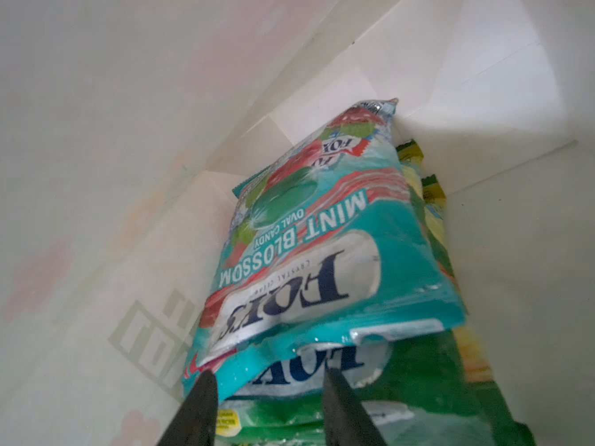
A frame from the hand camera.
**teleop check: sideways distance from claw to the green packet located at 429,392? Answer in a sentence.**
Seen from the wrist camera, the green packet located at 429,392 is offset from the fingertips by 55 millimeters right.

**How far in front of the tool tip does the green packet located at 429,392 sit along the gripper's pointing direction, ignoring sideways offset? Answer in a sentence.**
Counting only the direction the gripper points, the green packet located at 429,392 is ahead of the jaw tips by 5 millimeters.

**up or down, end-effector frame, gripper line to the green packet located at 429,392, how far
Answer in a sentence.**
The up/down offset of the green packet located at 429,392 from the tool axis, in the gripper's own frame, is 11 millimeters down.

